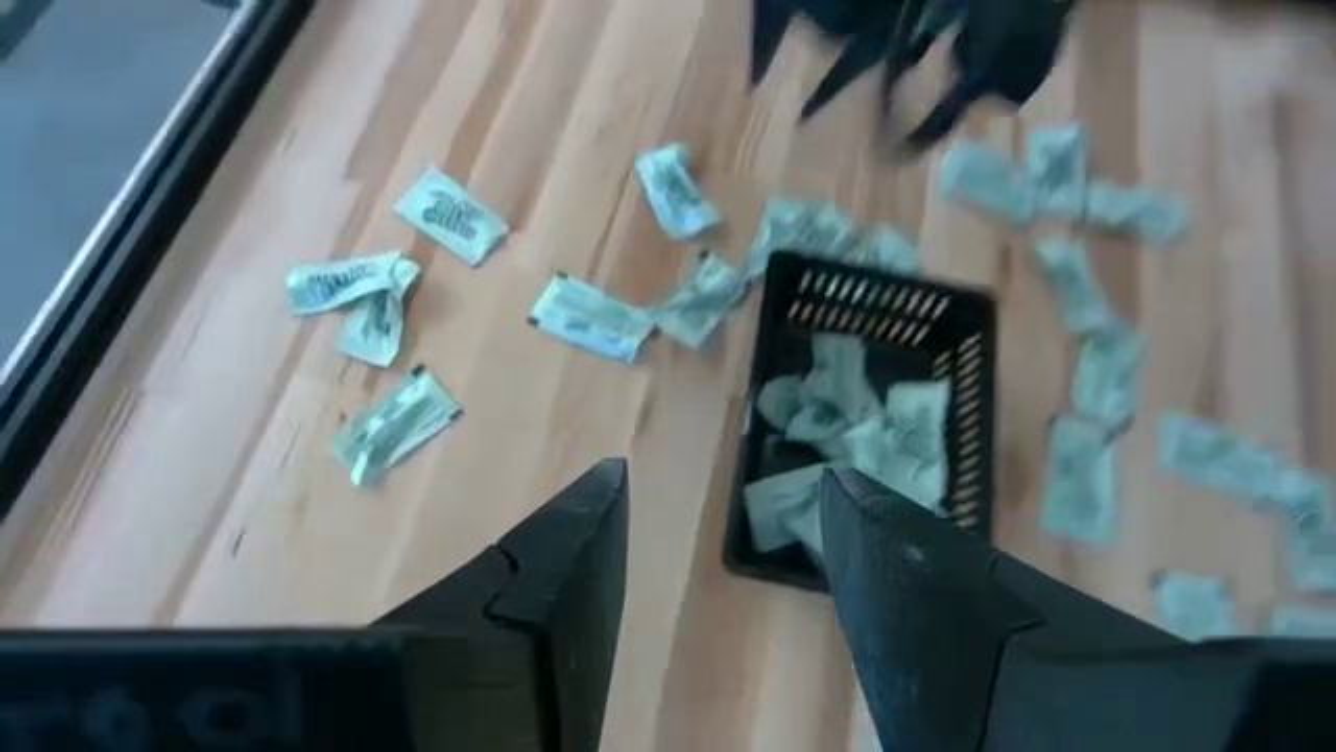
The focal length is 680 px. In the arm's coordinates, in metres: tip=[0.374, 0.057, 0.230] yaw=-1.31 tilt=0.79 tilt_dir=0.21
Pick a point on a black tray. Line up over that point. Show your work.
Black tray: pixel (925, 322)
Where the gripper would land: (671, 631)
Error right in the image ≈ 0.130 m
Error up in the image ≈ 0.149 m
Image right, in the arm's axes = (cos(yaw), sin(yaw)) = (cos(-1.31), sin(-1.31)) = (0.258, -0.966)
Image up, in the arm's axes = (-sin(yaw), cos(yaw)) = (0.966, 0.258)
Move = error right · image right + error up · image up = 0.130 · (0.258, -0.966) + 0.149 · (0.966, 0.258) = (0.177, -0.087) m
Goal = tip + move = (0.374, 0.057) + (0.177, -0.087) = (0.551, -0.030) m
Length of the move = √(0.177² + (-0.087)²) = 0.197 m
Lined up already (within 0.02 m)? 0.197 ≥ 0.02, so no
